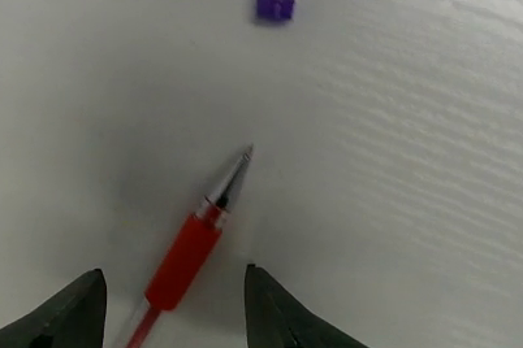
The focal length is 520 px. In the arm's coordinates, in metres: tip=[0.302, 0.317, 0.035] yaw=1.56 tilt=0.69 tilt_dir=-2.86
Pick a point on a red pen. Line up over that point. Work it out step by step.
Red pen: at (199, 233)
Spot straight below the gripper: (174, 280)
Gap right in the picture: about 0.008 m
Gap up in the picture: about 0.015 m
Picture right, in the arm's axes = (cos(yaw), sin(yaw)) = (cos(1.56), sin(1.56)) = (0.011, 1.000)
Picture up, in the arm's axes = (-sin(yaw), cos(yaw)) = (-1.000, 0.011)
Move = gap right * picture right + gap up * picture up = 0.008 * (0.011, 1.000) + 0.015 * (-1.000, 0.011) = (-0.015, 0.008) m
Goal = tip + move = (0.302, 0.317) + (-0.015, 0.008) = (0.287, 0.325) m
Distance to move = sqrt((-0.015)^2 + 0.008^2) = 0.017 m
Lined up before moving (within 0.02 m)? 0.017 < 0.02, so yes
